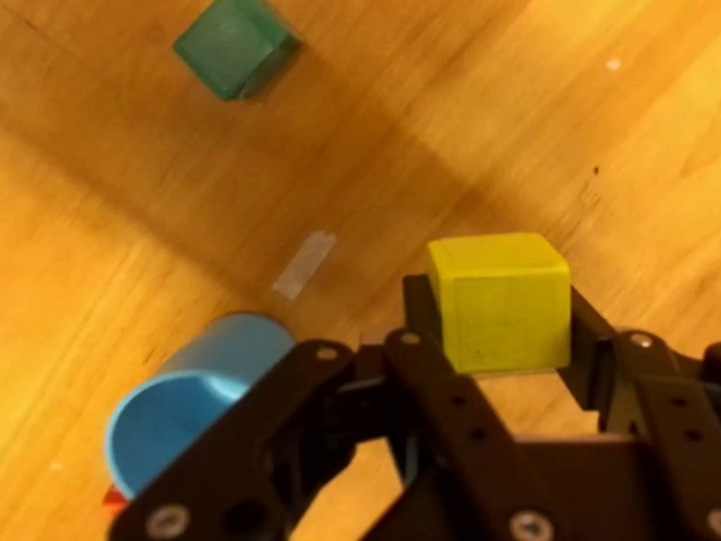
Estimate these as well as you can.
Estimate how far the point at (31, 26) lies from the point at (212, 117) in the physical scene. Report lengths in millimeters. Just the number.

81

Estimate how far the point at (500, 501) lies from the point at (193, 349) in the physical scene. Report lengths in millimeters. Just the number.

180

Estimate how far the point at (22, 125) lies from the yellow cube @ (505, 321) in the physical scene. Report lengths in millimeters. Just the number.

230

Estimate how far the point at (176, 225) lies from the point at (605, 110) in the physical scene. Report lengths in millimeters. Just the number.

205

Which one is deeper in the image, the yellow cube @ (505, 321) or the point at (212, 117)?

point at (212, 117)

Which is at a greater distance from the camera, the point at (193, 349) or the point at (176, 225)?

point at (176, 225)

